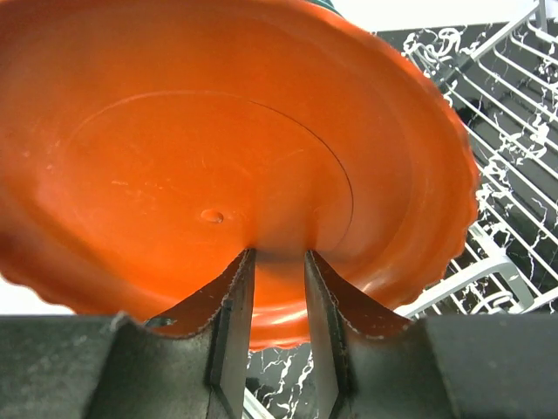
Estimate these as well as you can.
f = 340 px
Input: Which object, the surface at (x=213, y=69) or the surface at (x=357, y=241), has more distance to the camera? Answer in a sentence.
Output: From the camera's viewpoint, the farther of the surface at (x=213, y=69) and the surface at (x=357, y=241) is the surface at (x=357, y=241).
Input: I want to know how far the surface at (x=213, y=61) is from the camera. Answer in a sentence.
Output: The scene depth at the surface at (x=213, y=61) is 8.8 cm.
Input: Determine the distance from the surface at (x=414, y=205) to the surface at (x=213, y=69). Answer in a sentence.
Output: The 3D distance between the surface at (x=414, y=205) and the surface at (x=213, y=69) comes to 7.9 cm.
Input: From the surface at (x=357, y=241), how far is the surface at (x=220, y=19)? Answer in a sentence.
Output: The vector from the surface at (x=357, y=241) to the surface at (x=220, y=19) has a length of 9.1 cm.
Input: Could you work out the distance between the surface at (x=213, y=61) and the surface at (x=180, y=186)? Answer in a sentence.
Output: The distance from the surface at (x=213, y=61) to the surface at (x=180, y=186) is 4.9 cm.
Input: Say the depth of the surface at (x=283, y=297). Answer in a sentence.
Output: From the viewpoint of this photo, the surface at (x=283, y=297) is 16.6 cm away.
Input: i need the depth for the surface at (x=180, y=186)
Answer in a sentence.
Output: Seen from the camera, the surface at (x=180, y=186) lies at a depth of 12.2 cm.
